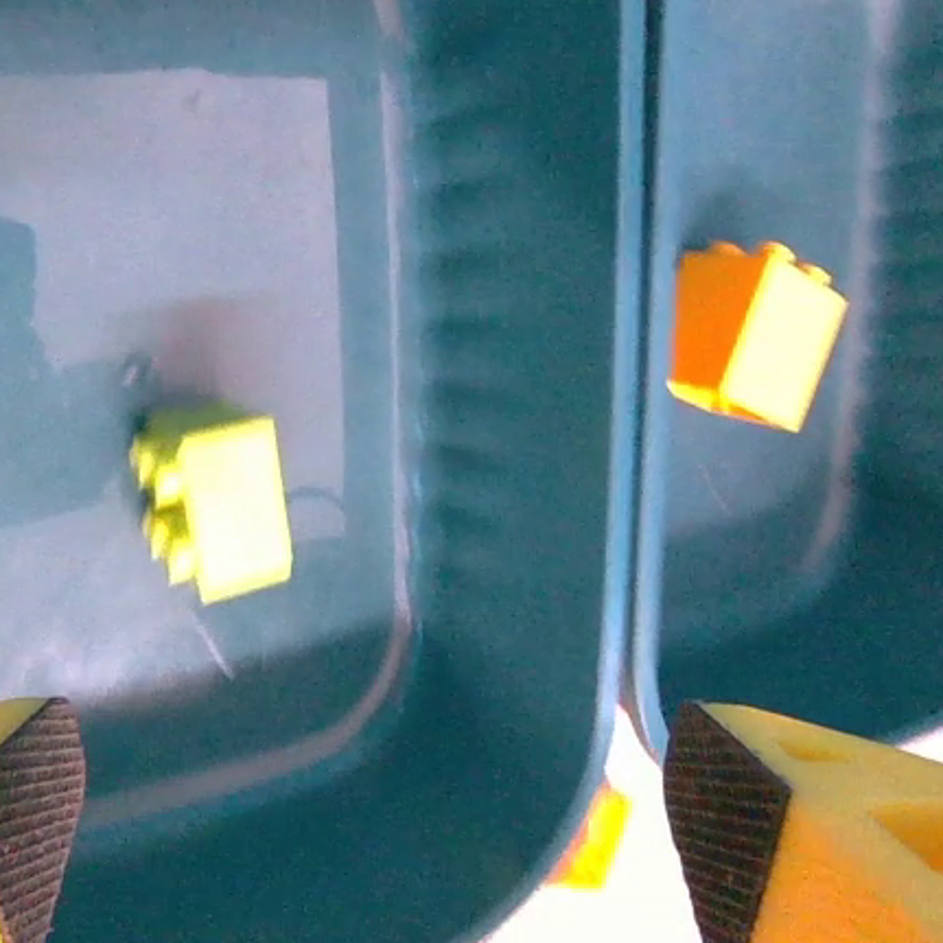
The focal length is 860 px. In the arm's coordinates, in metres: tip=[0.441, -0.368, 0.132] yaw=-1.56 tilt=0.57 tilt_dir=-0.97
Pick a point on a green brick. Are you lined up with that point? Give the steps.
Green brick: pixel (213, 499)
Where the gripper would land: (167, 538)
Gap right in the image ~ 0.007 m
Gap up in the image ~ 0.009 m
Image right, in the arm's axes = (cos(yaw), sin(yaw)) = (cos(-1.56), sin(-1.56)) = (0.011, -1.000)
Image up, in the arm's axes = (-sin(yaw), cos(yaw)) = (1.000, 0.011)
Move = gap right * image right + gap up * image up = 0.007 * (0.011, -1.000) + 0.009 * (1.000, 0.011) = (0.009, -0.007) m
Goal = tip + move = (0.441, -0.368) + (0.009, -0.007) = (0.450, -0.375) m
Distance to move = sqrt(0.009**2 + (-0.007)**2) = 0.011 m
Lined up (within 0.02 m)? 0.011 < 0.02, so yes
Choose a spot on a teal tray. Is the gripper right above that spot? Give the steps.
Teal tray: pixel (502, 235)
Where the gripper would land: (167, 538)
Gap right in the image ~ 0.072 m
Gap up in the image ~ 0.060 m
Image right, in the arm's axes = (cos(yaw), sin(yaw)) = (cos(-1.56), sin(-1.56)) = (0.011, -1.000)
Image up, in the arm's axes = (-sin(yaw), cos(yaw)) = (1.000, 0.011)
Move = gap right * image right + gap up * image up = 0.072 * (0.011, -1.000) + 0.060 * (1.000, 0.011) = (0.061, -0.071) m
Goal = tip + move = (0.441, -0.368) + (0.061, -0.071) = (0.502, -0.439) m
Distance to move = sqrt(0.061**2 + (-0.071)**2) = 0.094 m
Lined up (within 0.02 m)? 0.094 >= 0.02, so no
